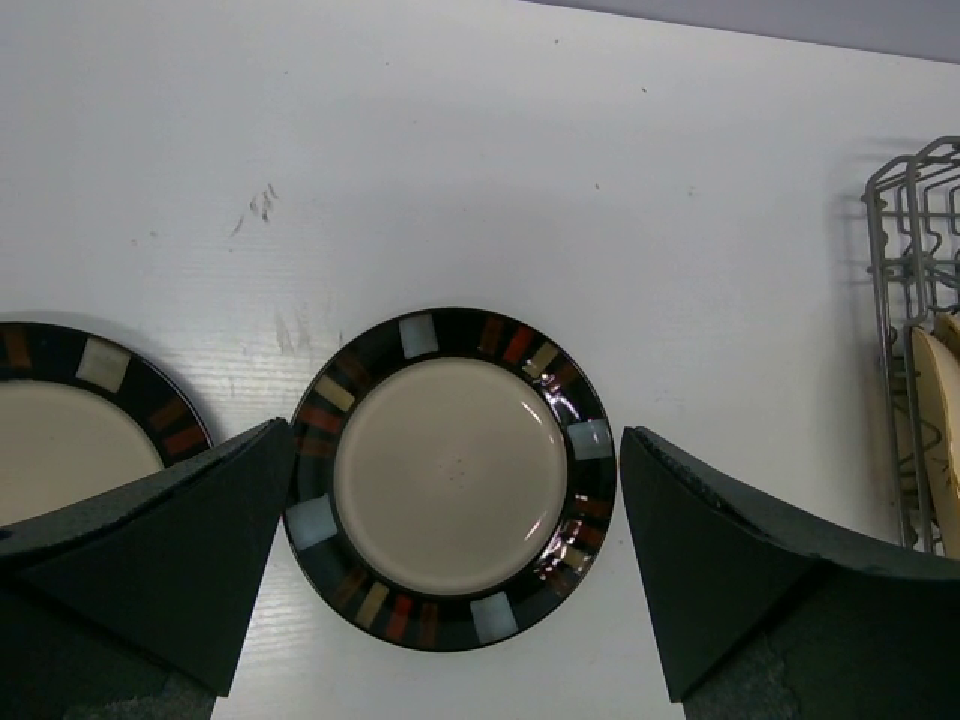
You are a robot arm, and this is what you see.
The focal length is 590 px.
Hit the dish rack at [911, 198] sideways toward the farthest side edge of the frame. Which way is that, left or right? Left.
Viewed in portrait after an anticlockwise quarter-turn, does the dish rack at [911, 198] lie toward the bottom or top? Top.
